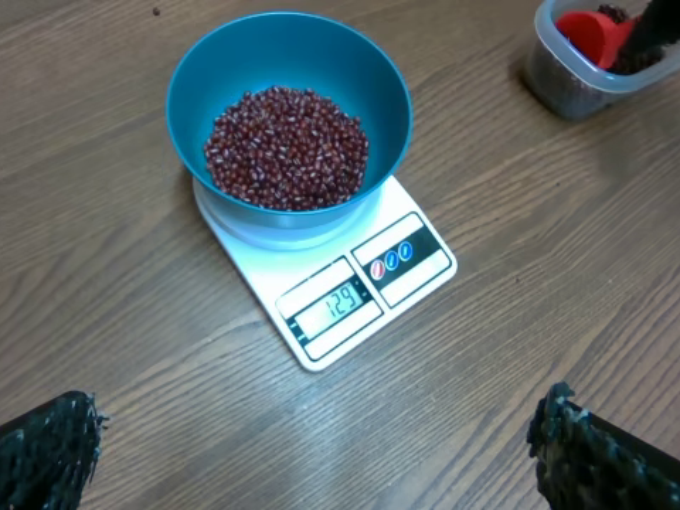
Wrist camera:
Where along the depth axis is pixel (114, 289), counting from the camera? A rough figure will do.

About 35 cm

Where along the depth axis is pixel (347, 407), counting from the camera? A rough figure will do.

About 34 cm

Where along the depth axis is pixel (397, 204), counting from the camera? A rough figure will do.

About 38 cm

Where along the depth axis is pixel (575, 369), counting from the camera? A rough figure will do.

About 38 cm

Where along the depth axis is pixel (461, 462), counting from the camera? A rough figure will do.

About 34 cm

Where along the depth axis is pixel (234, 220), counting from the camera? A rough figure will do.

About 33 cm

